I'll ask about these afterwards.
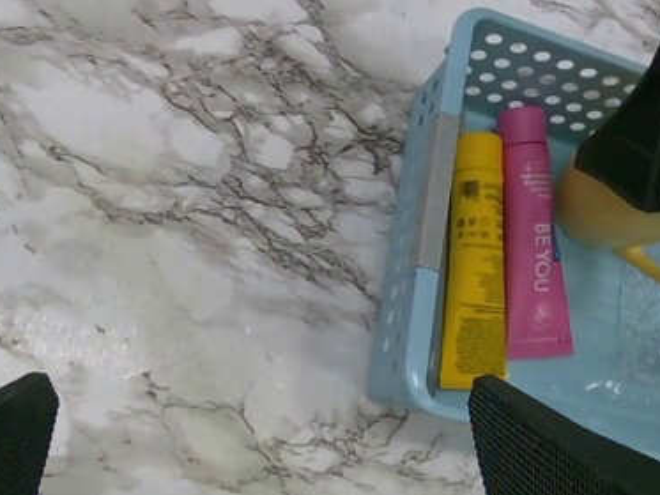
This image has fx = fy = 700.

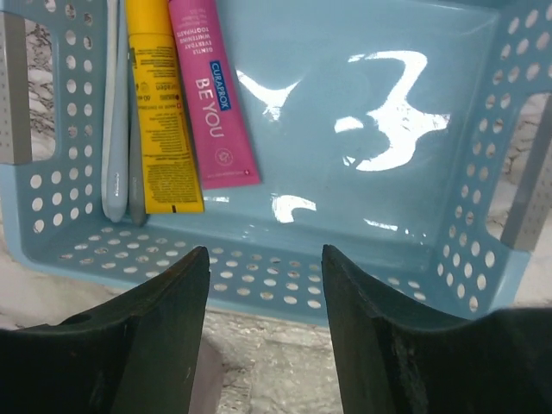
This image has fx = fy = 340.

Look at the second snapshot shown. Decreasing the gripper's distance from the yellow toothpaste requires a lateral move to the left.
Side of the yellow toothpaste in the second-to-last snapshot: right.
